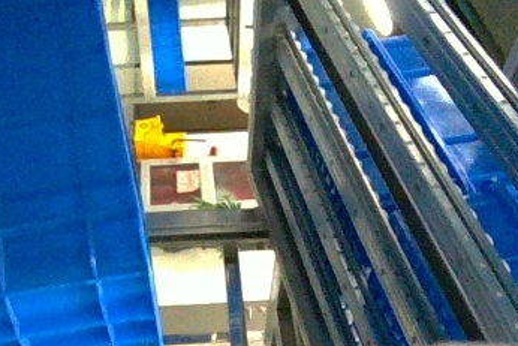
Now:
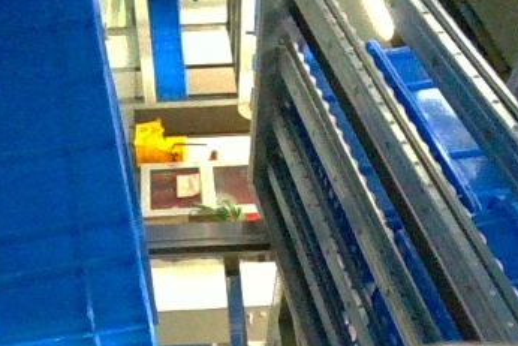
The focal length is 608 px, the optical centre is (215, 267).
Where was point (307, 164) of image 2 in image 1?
[304, 150]
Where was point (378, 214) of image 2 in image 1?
[373, 198]
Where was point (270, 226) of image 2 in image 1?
[267, 213]
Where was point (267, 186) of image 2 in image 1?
[265, 174]
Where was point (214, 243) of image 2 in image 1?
[213, 230]
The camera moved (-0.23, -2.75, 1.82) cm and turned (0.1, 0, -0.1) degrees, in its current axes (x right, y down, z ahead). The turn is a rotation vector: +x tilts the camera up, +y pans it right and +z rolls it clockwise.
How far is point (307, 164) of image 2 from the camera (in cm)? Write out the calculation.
Match in image 1: (304, 150)
Lens distortion: small
Corrected for the turn = (304, 150) rotated by (-0.1, 0, 0.1) degrees = (304, 151)
Disparity in y = 151 − 164 = -13 px
Pixels from centre = 151 − 267 = -116 px
Depth = (focal length × move down − pixels from centre × move ahead) ÷ disparity = (608 × (-2.75) − (-116) × 1.82) ÷ (-13) = (-1672 − (-211.12)) ÷ (-13) = -1460.88 ÷ (-13) = 112.4 cm
